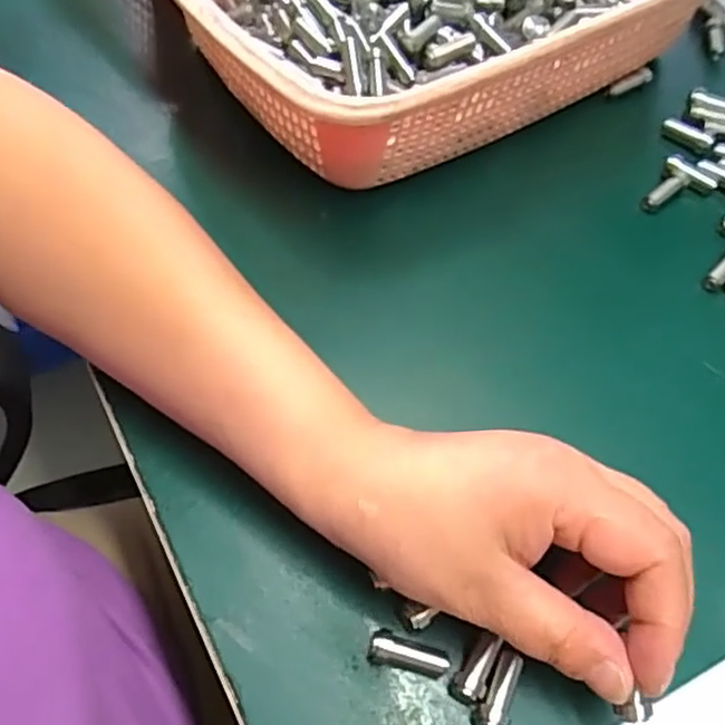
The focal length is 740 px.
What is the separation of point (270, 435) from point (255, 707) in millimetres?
93

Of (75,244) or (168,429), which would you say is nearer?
(75,244)

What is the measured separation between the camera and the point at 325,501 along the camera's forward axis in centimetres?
24.1

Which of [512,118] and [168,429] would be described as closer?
[168,429]

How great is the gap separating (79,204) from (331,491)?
0.454 ft

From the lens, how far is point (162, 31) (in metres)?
0.49

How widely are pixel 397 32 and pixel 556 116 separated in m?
0.10

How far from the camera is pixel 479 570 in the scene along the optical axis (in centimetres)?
22.3

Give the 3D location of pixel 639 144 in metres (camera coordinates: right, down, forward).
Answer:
(0.147, -0.115, 0.399)

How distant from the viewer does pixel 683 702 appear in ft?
0.82

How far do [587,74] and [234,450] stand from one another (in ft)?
0.87

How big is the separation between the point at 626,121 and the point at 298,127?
0.18m

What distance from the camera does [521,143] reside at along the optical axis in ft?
1.29

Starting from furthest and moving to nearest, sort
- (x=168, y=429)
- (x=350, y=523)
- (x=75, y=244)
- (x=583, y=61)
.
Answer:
(x=583, y=61) → (x=168, y=429) → (x=75, y=244) → (x=350, y=523)

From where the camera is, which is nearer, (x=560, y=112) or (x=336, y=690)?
(x=336, y=690)

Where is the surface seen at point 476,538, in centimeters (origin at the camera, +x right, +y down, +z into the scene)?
(3.5, 5.4, 22.2)

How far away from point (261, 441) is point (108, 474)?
355mm

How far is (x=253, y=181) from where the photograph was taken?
1.289ft

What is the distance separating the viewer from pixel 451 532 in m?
0.22

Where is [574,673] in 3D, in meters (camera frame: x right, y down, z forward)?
(0.064, 0.095, 0.221)

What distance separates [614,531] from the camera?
0.21m

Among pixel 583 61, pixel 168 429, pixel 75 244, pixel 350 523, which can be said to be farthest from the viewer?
pixel 583 61

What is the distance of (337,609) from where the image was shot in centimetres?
26.4
